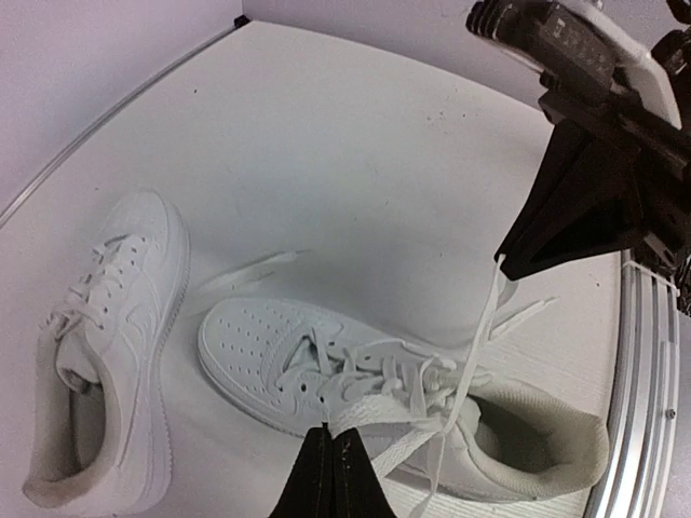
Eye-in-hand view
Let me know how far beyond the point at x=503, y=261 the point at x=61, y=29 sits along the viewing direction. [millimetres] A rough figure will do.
167
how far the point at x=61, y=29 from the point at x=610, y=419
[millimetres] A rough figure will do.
785
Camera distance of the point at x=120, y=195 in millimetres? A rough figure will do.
369
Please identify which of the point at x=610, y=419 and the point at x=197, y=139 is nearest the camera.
point at x=610, y=419
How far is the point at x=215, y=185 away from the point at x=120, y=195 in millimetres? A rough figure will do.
117
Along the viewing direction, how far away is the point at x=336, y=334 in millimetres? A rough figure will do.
237
